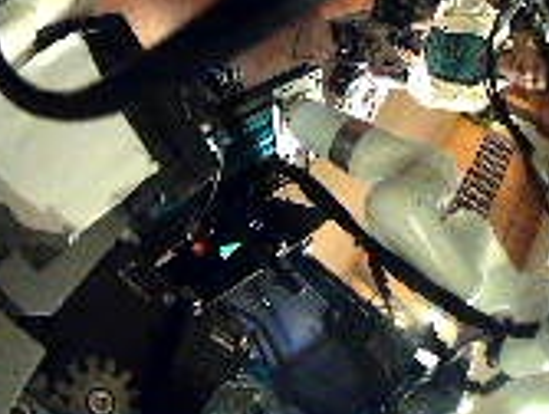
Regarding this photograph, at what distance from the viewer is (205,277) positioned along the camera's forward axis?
1.458 feet

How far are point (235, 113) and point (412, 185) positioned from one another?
0.952 ft

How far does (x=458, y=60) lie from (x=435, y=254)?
3.439ft

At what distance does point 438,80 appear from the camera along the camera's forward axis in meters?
0.940

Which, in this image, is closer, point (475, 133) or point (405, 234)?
point (405, 234)

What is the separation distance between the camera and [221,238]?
50.7 centimetres

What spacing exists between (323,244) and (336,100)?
2067mm

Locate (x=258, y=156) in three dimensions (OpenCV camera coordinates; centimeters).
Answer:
(-3.2, -10.0, 49.1)

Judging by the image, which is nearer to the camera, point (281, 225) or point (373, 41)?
point (281, 225)

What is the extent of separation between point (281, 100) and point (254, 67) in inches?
33.66

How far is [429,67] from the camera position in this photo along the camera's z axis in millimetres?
911

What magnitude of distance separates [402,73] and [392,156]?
2.849ft

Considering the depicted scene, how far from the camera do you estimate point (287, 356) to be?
0.699 metres

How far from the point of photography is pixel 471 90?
2.801ft

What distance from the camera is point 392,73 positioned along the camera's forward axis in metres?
0.939

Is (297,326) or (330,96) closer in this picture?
(297,326)

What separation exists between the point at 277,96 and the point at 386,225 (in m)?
0.283

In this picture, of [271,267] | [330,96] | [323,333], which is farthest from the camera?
[330,96]

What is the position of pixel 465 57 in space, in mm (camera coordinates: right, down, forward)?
(852, -565, 784)

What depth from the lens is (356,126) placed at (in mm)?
381

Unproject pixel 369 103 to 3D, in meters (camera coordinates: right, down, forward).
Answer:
(0.673, -0.673, 1.556)

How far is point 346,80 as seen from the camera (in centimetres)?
141.4

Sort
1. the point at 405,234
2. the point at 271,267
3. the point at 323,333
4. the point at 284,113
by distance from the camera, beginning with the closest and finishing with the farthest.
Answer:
the point at 405,234 < the point at 271,267 < the point at 284,113 < the point at 323,333
